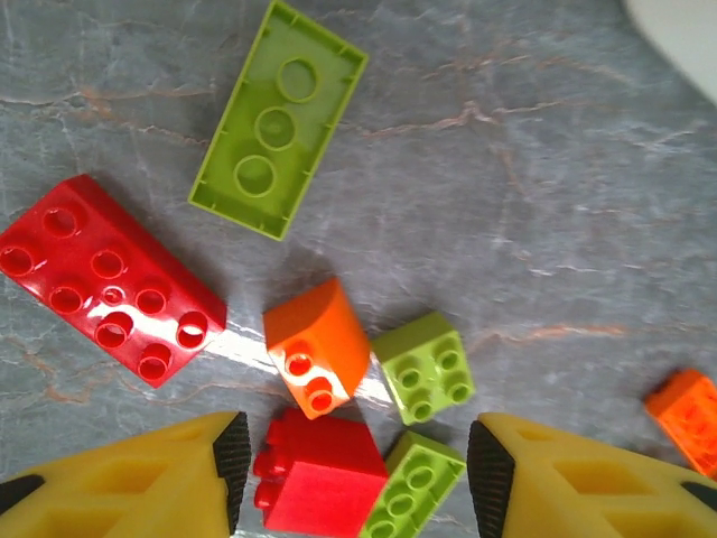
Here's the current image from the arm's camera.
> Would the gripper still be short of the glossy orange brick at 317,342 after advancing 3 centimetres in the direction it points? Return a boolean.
True
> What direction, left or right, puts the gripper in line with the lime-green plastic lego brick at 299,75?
left
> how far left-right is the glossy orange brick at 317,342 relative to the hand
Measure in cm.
left: 1.3
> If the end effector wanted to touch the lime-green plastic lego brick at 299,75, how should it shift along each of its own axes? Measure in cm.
left: 1.9, then up: 6.7, then forward: 7.7
